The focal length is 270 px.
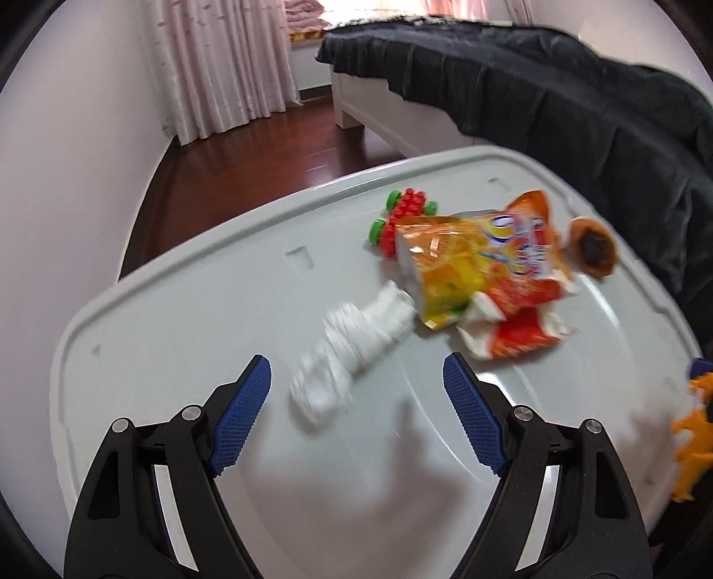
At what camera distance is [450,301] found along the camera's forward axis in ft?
0.518

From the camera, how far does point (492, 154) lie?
292 mm

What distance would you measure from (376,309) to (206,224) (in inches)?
36.79

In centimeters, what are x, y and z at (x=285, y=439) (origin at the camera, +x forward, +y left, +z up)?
(13.8, 4.2, -8.6)

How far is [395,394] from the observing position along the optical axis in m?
0.152

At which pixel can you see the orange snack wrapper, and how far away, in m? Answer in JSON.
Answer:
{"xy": [486, 276], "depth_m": 0.156}

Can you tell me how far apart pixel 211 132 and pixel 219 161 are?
1.486 ft

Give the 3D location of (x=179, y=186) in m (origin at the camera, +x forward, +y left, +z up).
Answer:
(1.058, 0.869, 0.501)

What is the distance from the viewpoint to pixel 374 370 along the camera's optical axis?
16.1cm

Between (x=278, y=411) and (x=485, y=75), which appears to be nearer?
(x=278, y=411)

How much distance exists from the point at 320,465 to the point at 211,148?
1.675m

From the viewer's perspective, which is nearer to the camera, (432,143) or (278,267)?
(278,267)

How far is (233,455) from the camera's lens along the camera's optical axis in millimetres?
69

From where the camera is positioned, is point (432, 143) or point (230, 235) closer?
point (230, 235)

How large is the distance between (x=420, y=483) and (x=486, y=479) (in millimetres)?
39

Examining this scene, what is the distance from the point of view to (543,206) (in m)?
0.186

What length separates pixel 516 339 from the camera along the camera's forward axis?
150mm

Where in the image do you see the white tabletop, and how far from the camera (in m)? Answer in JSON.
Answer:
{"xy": [187, 312], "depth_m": 0.190}

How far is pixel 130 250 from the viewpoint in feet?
2.252
